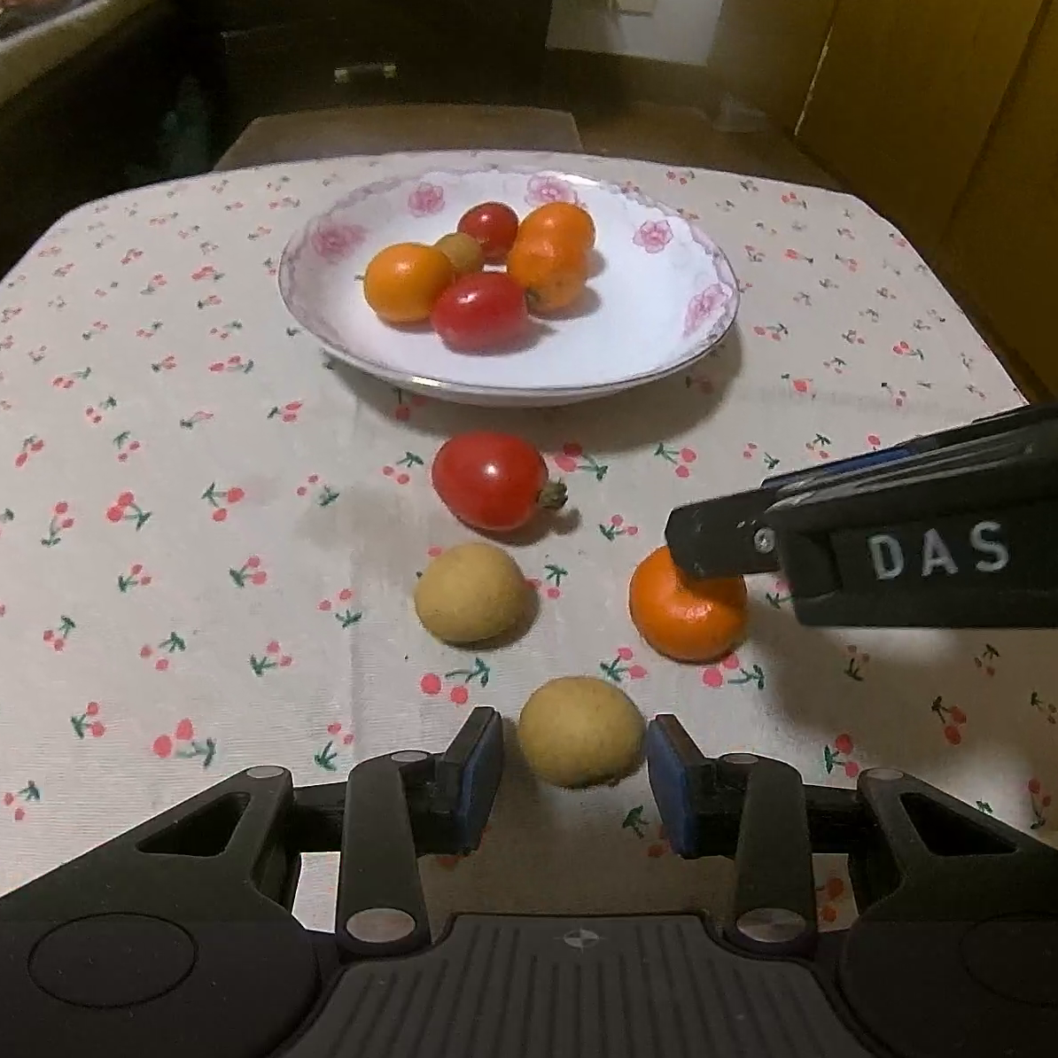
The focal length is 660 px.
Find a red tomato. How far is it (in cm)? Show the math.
Pixel: (491, 480)
Endpoints: (460, 435), (525, 523)
Size in the image = sqrt((525 - 460)^2 + (523 - 435)^2) = 109 px
Real size ≈ 3.4 cm
Distance = focal length * real size / size in the image = 660 * 3.4 / 109 = 20.6 cm
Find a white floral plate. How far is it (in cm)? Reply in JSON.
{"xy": [663, 296], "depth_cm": 27.7}
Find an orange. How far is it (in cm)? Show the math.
Pixel: (693, 620)
Endpoints: (629, 586), (743, 633)
Size in the image = sqrt((743 - 629)^2 + (633 - 586)^2) = 123 px
Real size ≈ 3.6 cm
Distance = focal length * real size / size in the image = 660 * 3.6 / 123 = 19.3 cm
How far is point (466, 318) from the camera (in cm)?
23.2
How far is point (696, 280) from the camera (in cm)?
26.8
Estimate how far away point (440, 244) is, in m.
0.25
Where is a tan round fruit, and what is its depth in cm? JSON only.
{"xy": [579, 732], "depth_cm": 14.8}
